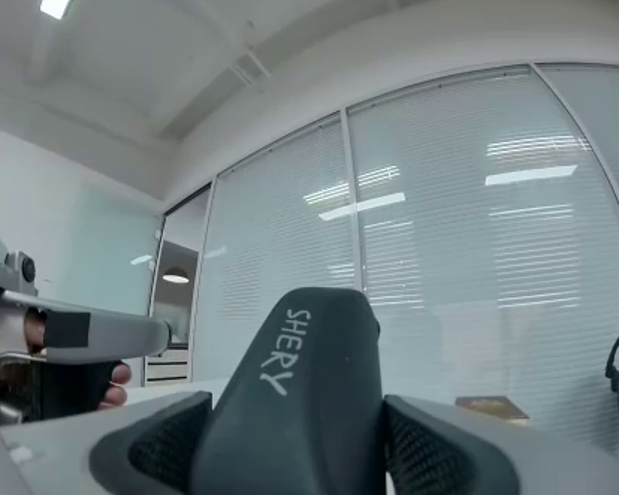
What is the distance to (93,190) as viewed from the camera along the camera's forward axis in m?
1.547

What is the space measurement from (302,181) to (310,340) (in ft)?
3.948

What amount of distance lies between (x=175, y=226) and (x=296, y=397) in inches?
97.64

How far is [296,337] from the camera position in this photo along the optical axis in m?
0.090

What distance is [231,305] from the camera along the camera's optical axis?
3.842 feet

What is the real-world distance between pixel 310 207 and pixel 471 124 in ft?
2.771

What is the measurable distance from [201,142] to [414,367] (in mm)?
2529

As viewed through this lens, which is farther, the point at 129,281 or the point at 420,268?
the point at 129,281

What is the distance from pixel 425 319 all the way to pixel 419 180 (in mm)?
559

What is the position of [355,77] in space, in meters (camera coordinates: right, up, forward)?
(0.303, 1.124, 1.331)

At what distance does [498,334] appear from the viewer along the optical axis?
0.573m

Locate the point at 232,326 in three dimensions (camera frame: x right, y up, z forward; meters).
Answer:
(-0.415, -0.420, 1.117)

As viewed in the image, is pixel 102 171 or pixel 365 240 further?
pixel 102 171

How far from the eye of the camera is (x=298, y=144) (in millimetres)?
1361

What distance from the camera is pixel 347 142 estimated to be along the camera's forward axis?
1148 millimetres

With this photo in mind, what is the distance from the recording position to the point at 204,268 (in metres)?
1.401

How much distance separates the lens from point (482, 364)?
564 millimetres

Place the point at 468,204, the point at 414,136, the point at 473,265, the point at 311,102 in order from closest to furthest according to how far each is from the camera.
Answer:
the point at 473,265, the point at 468,204, the point at 414,136, the point at 311,102

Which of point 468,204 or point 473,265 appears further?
point 468,204

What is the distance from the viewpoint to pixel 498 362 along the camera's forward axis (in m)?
0.540

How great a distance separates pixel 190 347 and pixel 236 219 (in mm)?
880

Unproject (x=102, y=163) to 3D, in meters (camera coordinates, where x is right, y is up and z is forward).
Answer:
(-1.965, 0.892, 1.674)

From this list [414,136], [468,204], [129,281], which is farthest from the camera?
[129,281]
